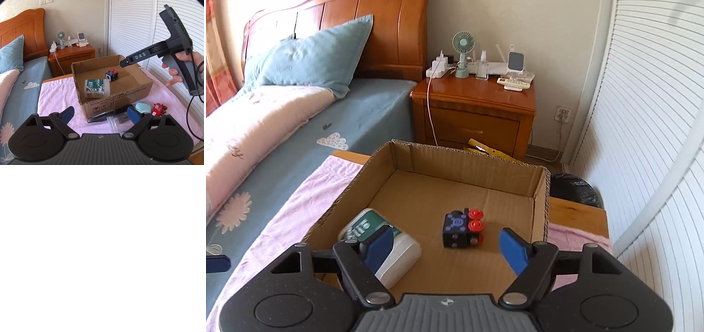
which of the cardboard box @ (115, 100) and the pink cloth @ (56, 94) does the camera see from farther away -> pink cloth
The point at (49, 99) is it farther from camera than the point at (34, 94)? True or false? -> false
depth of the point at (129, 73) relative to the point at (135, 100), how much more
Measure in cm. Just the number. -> 11.2
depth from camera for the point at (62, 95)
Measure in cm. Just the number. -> 35.5
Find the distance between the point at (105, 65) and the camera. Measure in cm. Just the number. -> 47.5
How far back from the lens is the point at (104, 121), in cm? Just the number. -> 27.4
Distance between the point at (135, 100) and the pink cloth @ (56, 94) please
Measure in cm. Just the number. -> 30.8
